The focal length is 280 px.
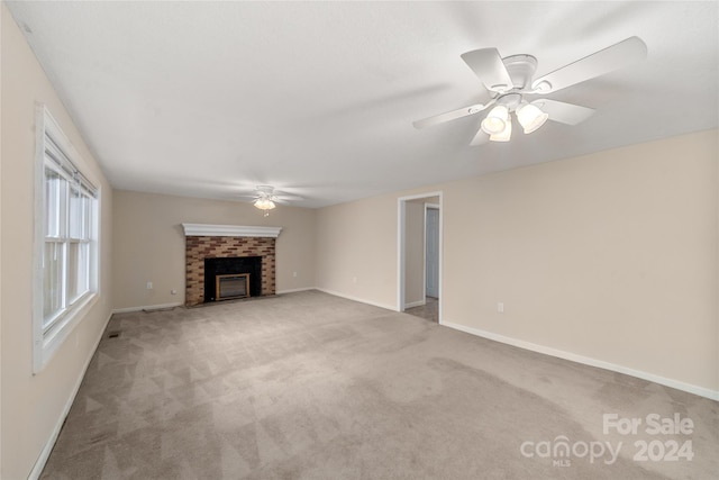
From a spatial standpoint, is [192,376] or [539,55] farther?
[192,376]

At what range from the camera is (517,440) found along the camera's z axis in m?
1.81

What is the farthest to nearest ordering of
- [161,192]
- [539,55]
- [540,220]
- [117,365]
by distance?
[161,192] → [540,220] → [117,365] → [539,55]

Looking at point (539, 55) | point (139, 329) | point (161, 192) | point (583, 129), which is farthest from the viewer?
point (161, 192)

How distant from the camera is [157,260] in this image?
532cm

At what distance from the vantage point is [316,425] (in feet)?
6.33

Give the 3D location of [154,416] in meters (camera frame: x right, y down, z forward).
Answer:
(-1.47, 1.26, 2.01)

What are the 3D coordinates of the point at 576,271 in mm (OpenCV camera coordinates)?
(2337, 338, 3010)

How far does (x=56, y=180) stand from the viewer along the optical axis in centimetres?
212

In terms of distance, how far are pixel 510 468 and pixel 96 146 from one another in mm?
4323

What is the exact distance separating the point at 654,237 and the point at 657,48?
1.97 metres

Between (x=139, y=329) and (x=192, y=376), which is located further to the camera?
(x=139, y=329)

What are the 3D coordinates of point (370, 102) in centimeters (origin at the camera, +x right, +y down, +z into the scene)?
(7, -92, 188)

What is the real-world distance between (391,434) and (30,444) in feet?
6.36

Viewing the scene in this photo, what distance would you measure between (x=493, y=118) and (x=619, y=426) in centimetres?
229

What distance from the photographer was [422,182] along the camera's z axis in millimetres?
4391

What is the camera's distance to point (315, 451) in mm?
1692

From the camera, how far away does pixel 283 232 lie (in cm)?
693

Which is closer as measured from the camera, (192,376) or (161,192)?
(192,376)

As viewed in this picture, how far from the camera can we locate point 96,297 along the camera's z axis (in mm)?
3141

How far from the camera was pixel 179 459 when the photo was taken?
5.31 feet

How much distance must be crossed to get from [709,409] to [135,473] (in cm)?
393

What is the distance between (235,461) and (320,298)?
460 cm
